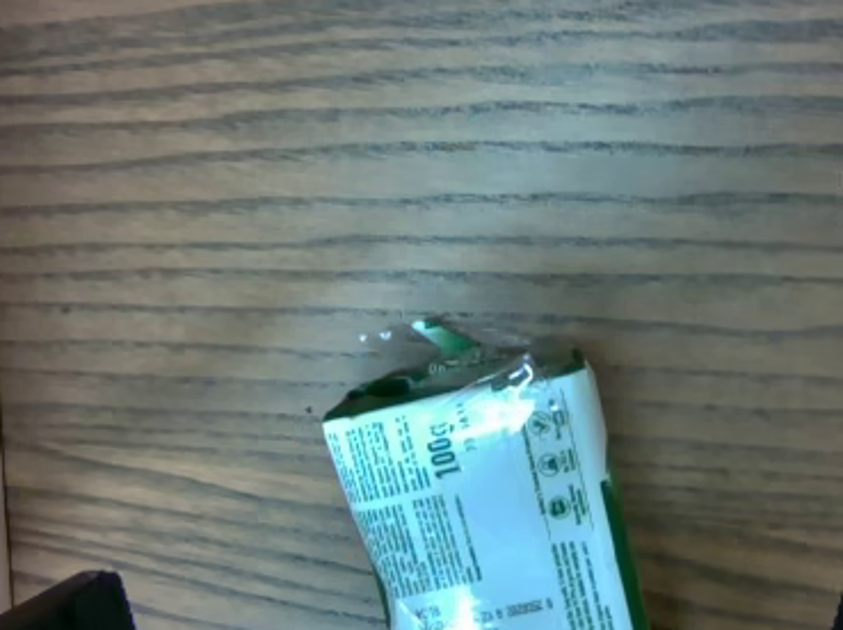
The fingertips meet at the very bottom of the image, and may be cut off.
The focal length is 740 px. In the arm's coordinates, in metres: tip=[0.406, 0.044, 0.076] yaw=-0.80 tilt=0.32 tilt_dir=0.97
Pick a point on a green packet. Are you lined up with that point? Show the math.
Green packet: at (464, 439)
Spot straight below the gripper: (489, 491)
Gap right in the picture ~ -0.005 m
Gap up in the picture ~ 0.011 m
Picture right, in the arm's axes = (cos(yaw), sin(yaw)) = (cos(-0.80), sin(-0.80)) = (0.697, -0.717)
Picture up, in the arm's axes = (-sin(yaw), cos(yaw)) = (0.717, 0.697)
Move = gap right * picture right + gap up * picture up = -0.005 * (0.697, -0.717) + 0.011 * (0.717, 0.697) = (0.004, 0.011) m
Goal = tip + move = (0.406, 0.044) + (0.004, 0.011) = (0.410, 0.055) m
Length of the move = sqrt(0.004**2 + 0.011**2) = 0.012 m
Lined up (within 0.02 m)? 0.012 < 0.02, so yes
